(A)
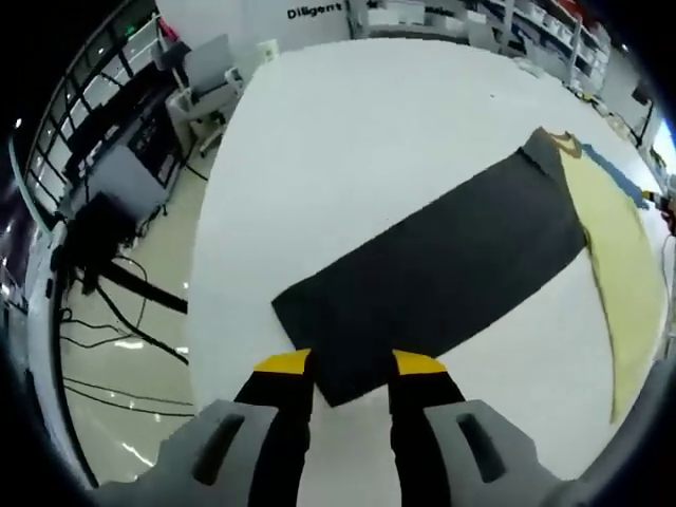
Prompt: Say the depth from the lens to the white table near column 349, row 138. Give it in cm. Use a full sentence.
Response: Looking through the camera, the white table near column 349, row 138 is about 23.7 cm away.

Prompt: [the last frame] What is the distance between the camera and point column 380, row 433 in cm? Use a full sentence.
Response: Along the camera's viewing axis, point column 380, row 433 is 11.3 cm out.

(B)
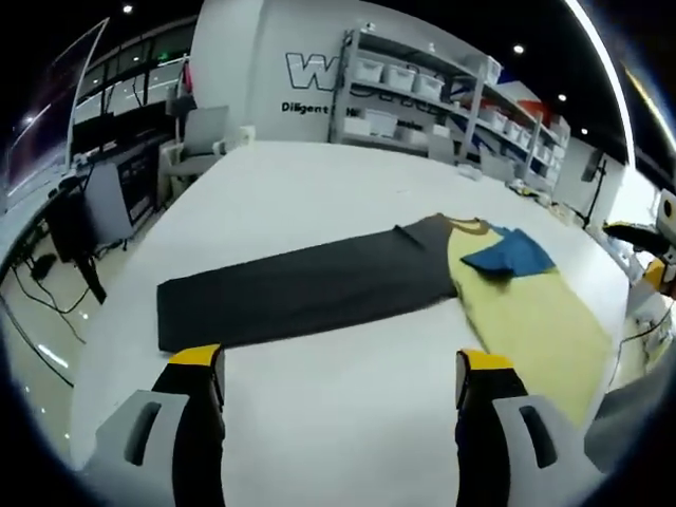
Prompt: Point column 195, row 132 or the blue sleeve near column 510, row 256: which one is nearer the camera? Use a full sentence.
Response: Between the blue sleeve near column 510, row 256 and point column 195, row 132, the nearer to the camera turns out to be the blue sleeve near column 510, row 256.

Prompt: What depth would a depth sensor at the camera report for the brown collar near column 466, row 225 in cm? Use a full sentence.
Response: The distance from the camera to the brown collar near column 466, row 225 is 40.9 cm.

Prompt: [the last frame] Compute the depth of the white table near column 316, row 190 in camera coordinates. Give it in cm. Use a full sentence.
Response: The white table near column 316, row 190 lies at roughly 43.5 cm from the camera.

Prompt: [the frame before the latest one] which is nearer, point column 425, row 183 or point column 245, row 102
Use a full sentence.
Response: Point column 425, row 183 and point column 245, row 102 differ in depth, and the closer of them is point column 425, row 183.

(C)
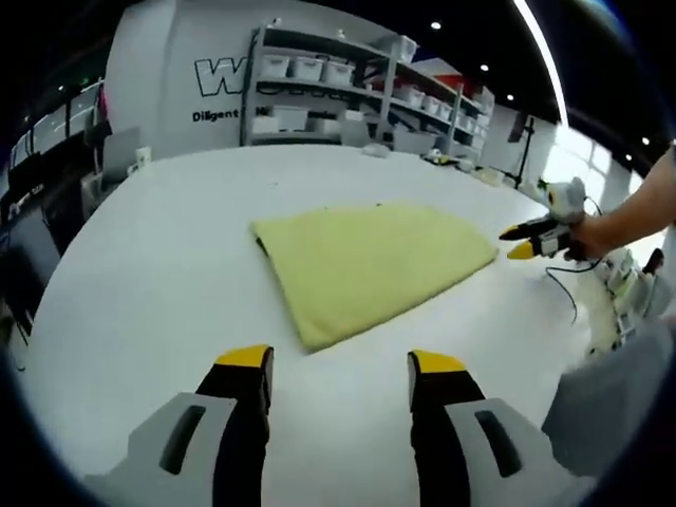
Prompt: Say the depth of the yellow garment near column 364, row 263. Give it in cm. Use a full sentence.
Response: The camera sees the yellow garment near column 364, row 263 at a depth of 27.0 cm.

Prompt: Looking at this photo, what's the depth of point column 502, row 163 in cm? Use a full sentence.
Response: Measured from the camera, point column 502, row 163 is 395.0 cm away.

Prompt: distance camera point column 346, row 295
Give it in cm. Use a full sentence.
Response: Relative to the camera, point column 346, row 295 sits at a depth of 22.2 cm.

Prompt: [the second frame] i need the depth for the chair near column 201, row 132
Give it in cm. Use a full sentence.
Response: The chair near column 201, row 132 appears at a camera distance of 159.7 cm.

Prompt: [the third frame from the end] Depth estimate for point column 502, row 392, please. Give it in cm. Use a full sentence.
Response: The distance between the lens and point column 502, row 392 is 10.8 cm.

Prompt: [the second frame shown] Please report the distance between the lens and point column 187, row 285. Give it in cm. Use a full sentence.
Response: The estimated depth of point column 187, row 285 from the camera is 19.0 cm.

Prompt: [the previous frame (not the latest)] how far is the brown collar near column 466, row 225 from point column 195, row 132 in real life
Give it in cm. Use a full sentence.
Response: The distance from point column 195, row 132 to the brown collar near column 466, row 225 is 230.9 cm.

